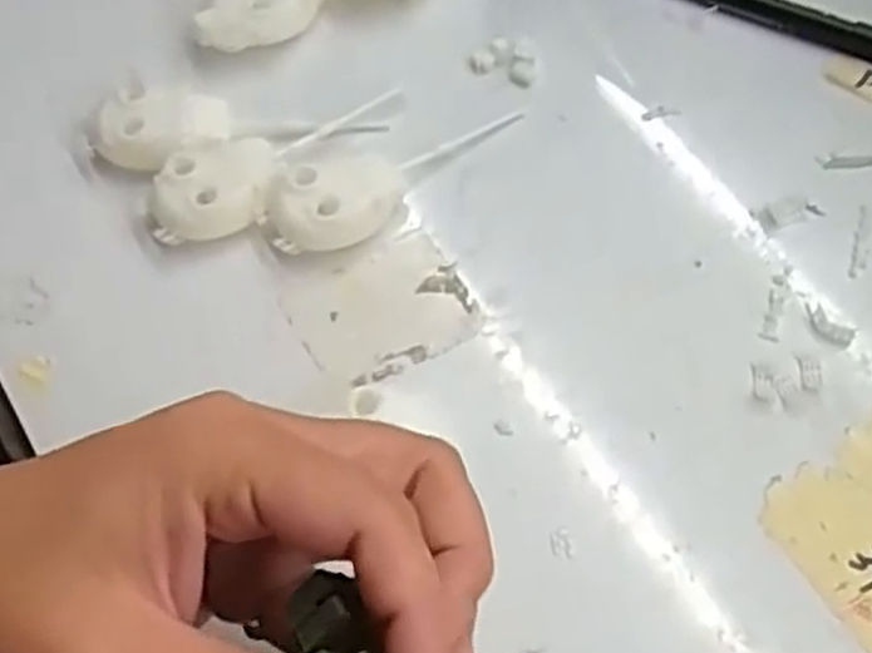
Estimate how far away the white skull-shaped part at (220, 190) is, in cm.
32.7
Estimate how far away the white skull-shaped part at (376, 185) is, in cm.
33.4
